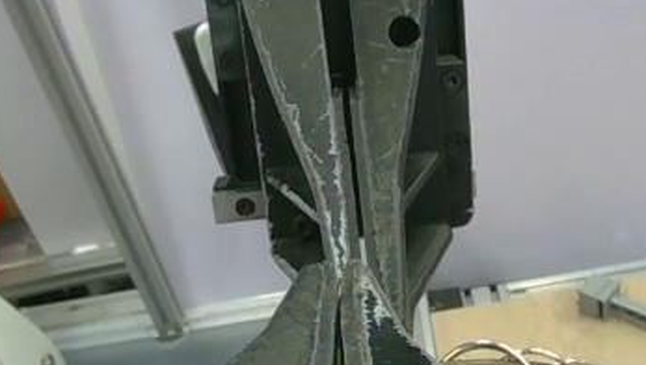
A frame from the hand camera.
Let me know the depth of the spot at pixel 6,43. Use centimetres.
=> 94.7
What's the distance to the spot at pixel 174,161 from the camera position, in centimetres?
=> 89.0
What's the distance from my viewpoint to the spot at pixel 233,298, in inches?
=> 37.7
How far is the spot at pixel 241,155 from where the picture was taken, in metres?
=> 0.245
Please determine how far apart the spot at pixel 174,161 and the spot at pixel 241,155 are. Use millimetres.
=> 660
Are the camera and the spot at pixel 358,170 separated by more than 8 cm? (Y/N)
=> Y.
